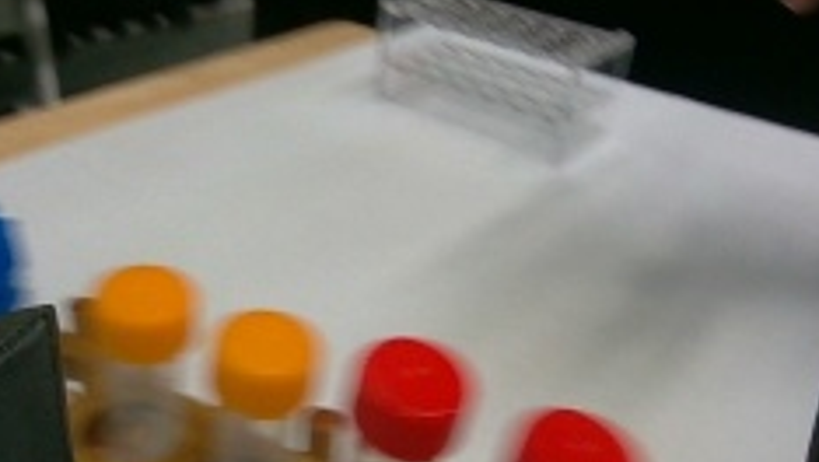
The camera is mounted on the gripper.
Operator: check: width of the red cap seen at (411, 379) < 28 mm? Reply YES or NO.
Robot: YES
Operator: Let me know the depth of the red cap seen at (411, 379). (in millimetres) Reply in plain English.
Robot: 126 mm or so.
